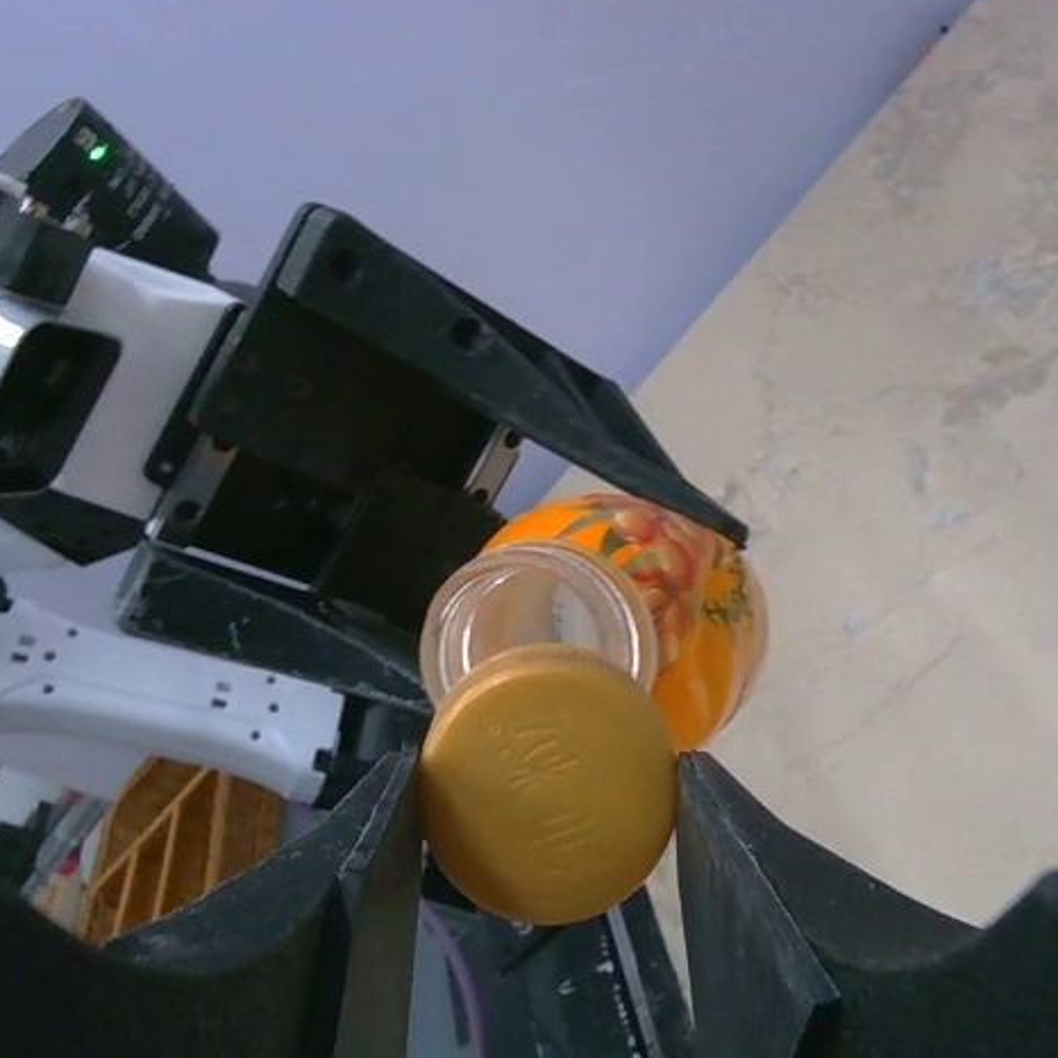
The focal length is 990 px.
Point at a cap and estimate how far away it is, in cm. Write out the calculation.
Position in the image: (548, 761)
Endpoints: (547, 645), (547, 925)
Size in the image = 925 - 645 = 280 px
Real size: about 4.0 cm
Distance = focal length * real size / size in the image = 990 * 4.0 / 280 = 14.1 cm
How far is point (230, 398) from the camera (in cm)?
23.4
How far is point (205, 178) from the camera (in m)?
0.672
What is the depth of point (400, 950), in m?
0.098
